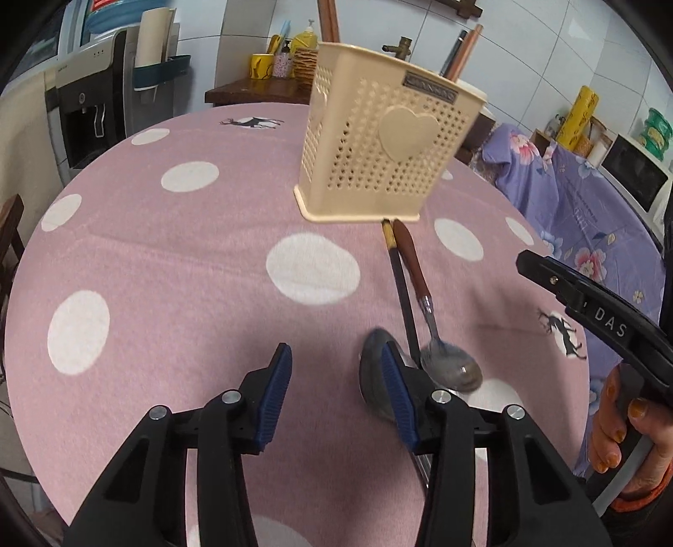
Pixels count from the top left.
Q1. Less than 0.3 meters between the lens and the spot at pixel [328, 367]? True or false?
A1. True

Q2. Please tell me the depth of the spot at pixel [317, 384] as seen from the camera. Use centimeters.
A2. Around 14.2 centimeters.

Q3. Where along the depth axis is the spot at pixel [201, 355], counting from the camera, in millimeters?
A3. Estimated at 134 millimeters.

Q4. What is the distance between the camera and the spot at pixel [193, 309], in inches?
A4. The spot at pixel [193, 309] sits about 5.9 inches away.

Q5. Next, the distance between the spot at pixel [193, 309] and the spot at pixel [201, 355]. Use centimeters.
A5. About 3.3 centimeters.

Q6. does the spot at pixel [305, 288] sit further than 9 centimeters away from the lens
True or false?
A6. True

